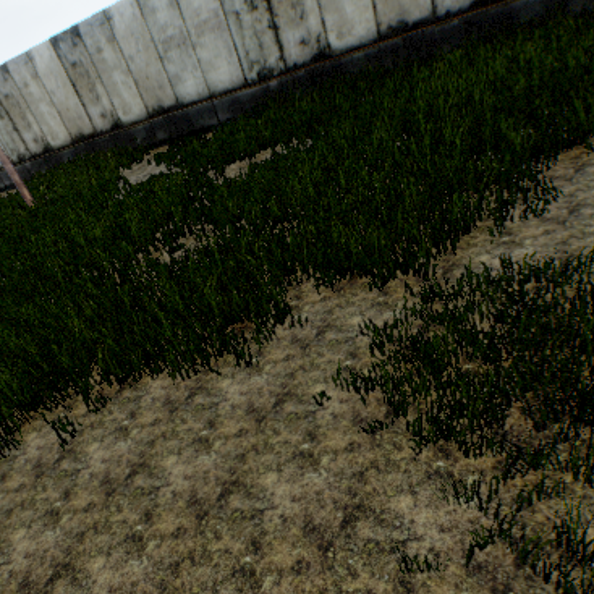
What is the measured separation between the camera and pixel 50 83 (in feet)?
56.9

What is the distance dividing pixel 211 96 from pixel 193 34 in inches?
59.8

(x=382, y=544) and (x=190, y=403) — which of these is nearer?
(x=382, y=544)

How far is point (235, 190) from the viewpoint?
9510 millimetres

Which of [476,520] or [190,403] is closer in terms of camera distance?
[476,520]

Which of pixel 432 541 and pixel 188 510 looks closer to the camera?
pixel 432 541

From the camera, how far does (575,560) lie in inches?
104

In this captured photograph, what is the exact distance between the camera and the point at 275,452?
392 cm

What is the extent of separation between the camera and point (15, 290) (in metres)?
8.86

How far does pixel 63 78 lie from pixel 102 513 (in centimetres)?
1685

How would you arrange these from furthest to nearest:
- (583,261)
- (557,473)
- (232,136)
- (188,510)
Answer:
(232,136)
(583,261)
(188,510)
(557,473)

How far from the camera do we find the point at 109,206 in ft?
34.9

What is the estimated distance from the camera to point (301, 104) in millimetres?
13038

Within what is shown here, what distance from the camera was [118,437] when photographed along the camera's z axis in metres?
4.65

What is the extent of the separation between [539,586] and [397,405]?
60.2 inches

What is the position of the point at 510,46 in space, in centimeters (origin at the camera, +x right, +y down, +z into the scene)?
(380, -445, 1077)

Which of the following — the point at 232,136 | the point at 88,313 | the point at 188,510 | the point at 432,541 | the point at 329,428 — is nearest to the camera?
the point at 432,541

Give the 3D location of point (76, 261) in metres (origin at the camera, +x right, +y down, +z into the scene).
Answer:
(-3.86, -0.58, 8.84)

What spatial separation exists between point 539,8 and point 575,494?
1149cm

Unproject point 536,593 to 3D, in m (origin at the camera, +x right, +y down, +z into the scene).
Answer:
(1.20, 1.51, 2.56)

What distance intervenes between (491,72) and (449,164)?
12.0ft

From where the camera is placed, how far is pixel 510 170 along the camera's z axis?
252 inches

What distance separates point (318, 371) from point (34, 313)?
16.2ft
